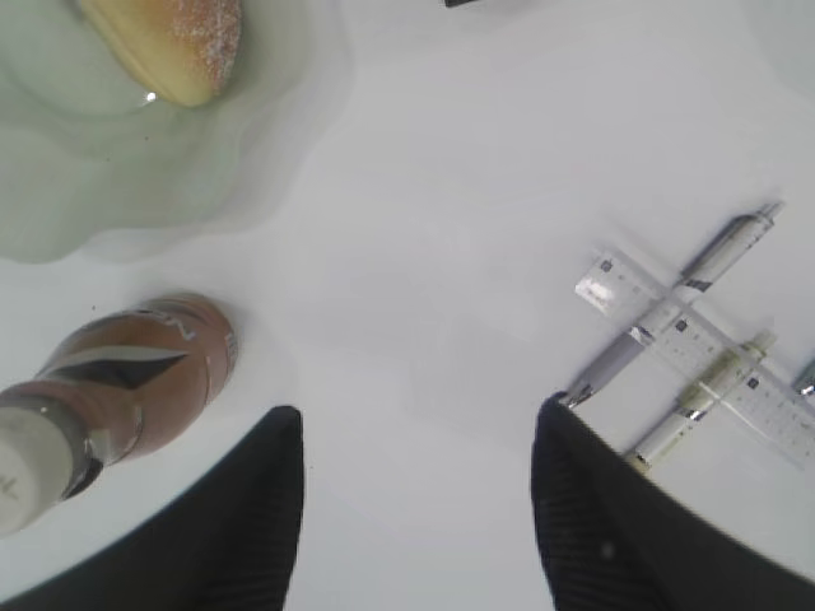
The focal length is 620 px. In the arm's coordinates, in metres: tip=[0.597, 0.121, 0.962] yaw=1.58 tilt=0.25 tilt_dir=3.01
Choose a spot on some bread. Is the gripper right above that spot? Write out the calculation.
Bread: pixel (172, 43)
Where the gripper would land: (400, 301)
Offset right in the image ≈ -0.090 m
Offset up in the image ≈ 0.109 m
Image right, in the arm's axes = (cos(yaw), sin(yaw)) = (cos(1.58), sin(1.58)) = (-0.009, 1.000)
Image up, in the arm's axes = (-sin(yaw), cos(yaw)) = (-1.000, -0.009)
Move = offset right · image right + offset up · image up = -0.090 · (-0.009, 1.000) + 0.109 · (-1.000, -0.009) = (-0.108, -0.091) m
New position = tip + move = (0.597, 0.121) + (-0.108, -0.091) = (0.489, 0.030) m
Distance to move = √((-0.108)² + (-0.091)²) = 0.141 m
Lined up (within 0.02 m)? 0.141 ≥ 0.02, so no
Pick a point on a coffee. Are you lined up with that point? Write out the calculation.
Coffee: pixel (126, 396)
Where the gripper would land: (400, 301)
Offset right in the image ≈ -0.093 m
Offset up in the image ≈ -0.016 m
Image right, in the arm's axes = (cos(yaw), sin(yaw)) = (cos(1.58), sin(1.58)) = (-0.009, 1.000)
Image up, in the arm's axes = (-sin(yaw), cos(yaw)) = (-1.000, -0.009)
Move = offset right · image right + offset up · image up = -0.093 · (-0.009, 1.000) + (-0.016) · (-1.000, -0.009) = (0.017, -0.093) m
New position = tip + move = (0.597, 0.121) + (0.017, -0.093) = (0.614, 0.028) m
Distance to move = √(0.017² + (-0.093)²) = 0.095 m
Lined up (within 0.02 m)? 0.095 ≥ 0.02, so no
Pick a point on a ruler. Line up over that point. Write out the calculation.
Ruler: pixel (715, 382)
Where the gripper would land: (400, 301)
Offset right in the image ≈ 0.163 m
Offset up in the image ≈ -0.040 m
Image right, in the arm's axes = (cos(yaw), sin(yaw)) = (cos(1.58), sin(1.58)) = (-0.009, 1.000)
Image up, in the arm's axes = (-sin(yaw), cos(yaw)) = (-1.000, -0.009)
Move = offset right · image right + offset up · image up = 0.163 · (-0.009, 1.000) + (-0.040) · (-1.000, -0.009) = (0.039, 0.163) m
New position = tip + move = (0.597, 0.121) + (0.039, 0.163) = (0.636, 0.284) m
Distance to move = √(0.039² + 0.163²) = 0.168 m
Lined up before moving (within 0.02 m)? 0.168 ≥ 0.02, so no
